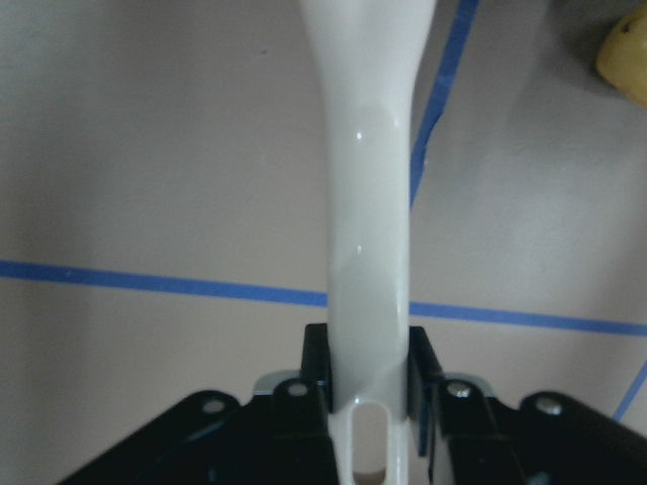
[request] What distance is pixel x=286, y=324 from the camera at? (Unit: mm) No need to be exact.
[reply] 291
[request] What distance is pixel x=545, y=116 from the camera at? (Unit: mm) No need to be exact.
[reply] 263
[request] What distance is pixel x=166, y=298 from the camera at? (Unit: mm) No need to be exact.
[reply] 269
